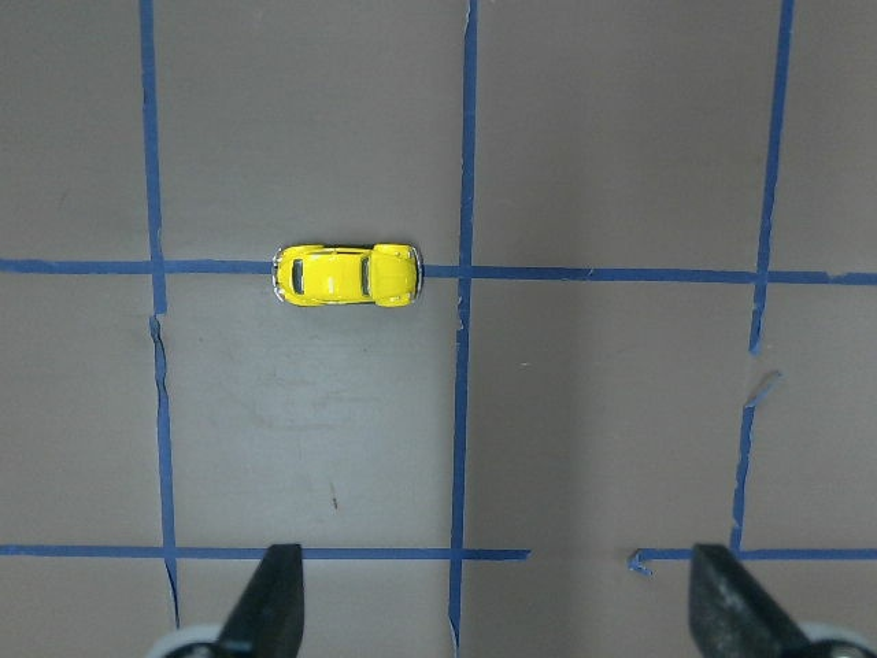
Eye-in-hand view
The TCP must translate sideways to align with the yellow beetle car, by 11.1 centimetres to the left.
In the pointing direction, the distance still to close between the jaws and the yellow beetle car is 31.4 centimetres.
